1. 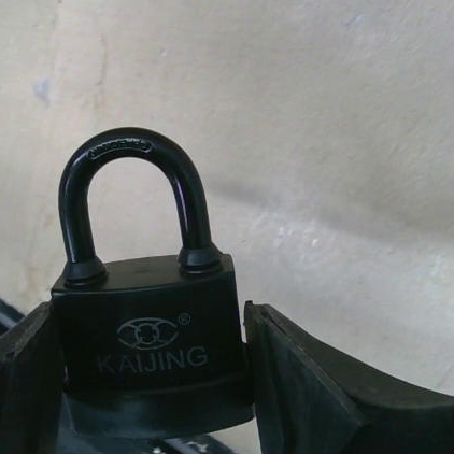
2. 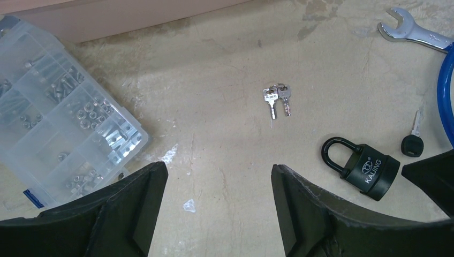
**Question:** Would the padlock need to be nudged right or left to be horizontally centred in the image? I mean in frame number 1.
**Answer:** Right

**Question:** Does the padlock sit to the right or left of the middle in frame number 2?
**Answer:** Right

